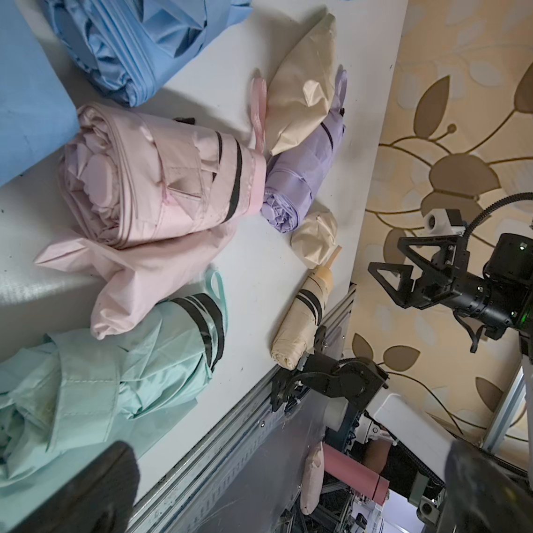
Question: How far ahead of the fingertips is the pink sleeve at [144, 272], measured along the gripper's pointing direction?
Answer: 3.2 in

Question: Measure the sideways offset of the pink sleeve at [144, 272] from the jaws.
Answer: Left: 2.9 in

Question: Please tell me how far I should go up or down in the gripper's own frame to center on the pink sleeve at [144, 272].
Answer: Up: 0.8 in

